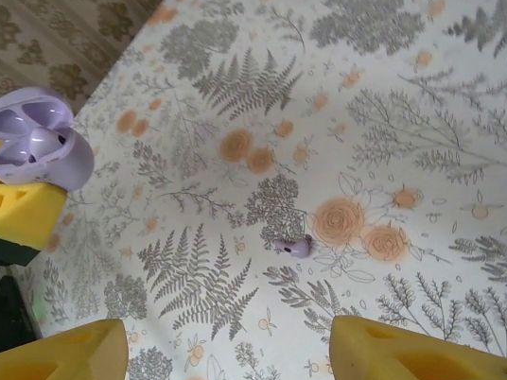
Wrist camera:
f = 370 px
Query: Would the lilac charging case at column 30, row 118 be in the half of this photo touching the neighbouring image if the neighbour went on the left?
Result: Yes.
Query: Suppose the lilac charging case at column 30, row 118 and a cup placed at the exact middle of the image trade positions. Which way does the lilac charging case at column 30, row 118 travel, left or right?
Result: Right.
